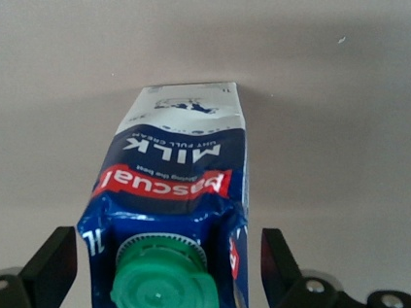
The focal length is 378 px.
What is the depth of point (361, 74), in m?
0.296
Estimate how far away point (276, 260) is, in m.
0.127
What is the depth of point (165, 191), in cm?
14.5
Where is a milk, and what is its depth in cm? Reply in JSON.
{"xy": [169, 167], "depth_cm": 16.3}
